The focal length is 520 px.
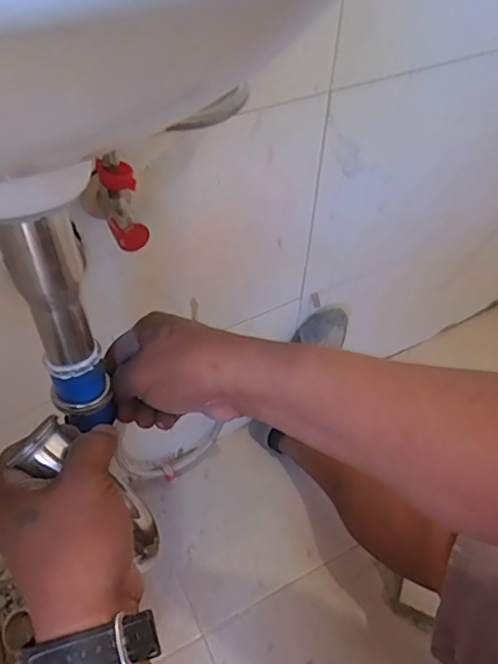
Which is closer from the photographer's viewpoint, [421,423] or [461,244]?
[421,423]

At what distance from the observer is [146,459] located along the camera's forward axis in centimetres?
86.2

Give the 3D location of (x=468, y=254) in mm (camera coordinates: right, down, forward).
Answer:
(435, -154, 1039)

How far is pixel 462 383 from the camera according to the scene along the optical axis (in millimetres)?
310

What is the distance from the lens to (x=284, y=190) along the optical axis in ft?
1.95

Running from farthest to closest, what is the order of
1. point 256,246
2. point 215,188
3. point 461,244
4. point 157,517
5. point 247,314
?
point 461,244
point 157,517
point 247,314
point 256,246
point 215,188

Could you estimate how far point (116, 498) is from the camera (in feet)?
0.92

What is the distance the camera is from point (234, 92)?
30.2 cm

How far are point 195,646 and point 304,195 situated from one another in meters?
0.61

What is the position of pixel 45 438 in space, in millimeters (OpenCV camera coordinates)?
(-121, 63, 310)

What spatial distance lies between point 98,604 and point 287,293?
0.53 metres

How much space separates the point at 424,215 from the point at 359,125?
211 millimetres

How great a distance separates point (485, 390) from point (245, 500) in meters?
0.62

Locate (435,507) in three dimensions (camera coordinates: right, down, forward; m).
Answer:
(0.110, 0.104, 0.311)

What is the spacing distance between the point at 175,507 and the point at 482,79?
83.3 cm

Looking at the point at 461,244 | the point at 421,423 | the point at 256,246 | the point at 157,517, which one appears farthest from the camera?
the point at 461,244

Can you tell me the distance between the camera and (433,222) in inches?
40.06

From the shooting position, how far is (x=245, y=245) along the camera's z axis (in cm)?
63.2

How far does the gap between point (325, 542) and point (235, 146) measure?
602 millimetres

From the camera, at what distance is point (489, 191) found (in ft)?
3.04

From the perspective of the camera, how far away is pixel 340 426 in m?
0.32

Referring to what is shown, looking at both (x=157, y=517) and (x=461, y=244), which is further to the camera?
(x=461, y=244)

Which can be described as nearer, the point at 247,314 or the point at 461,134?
the point at 247,314
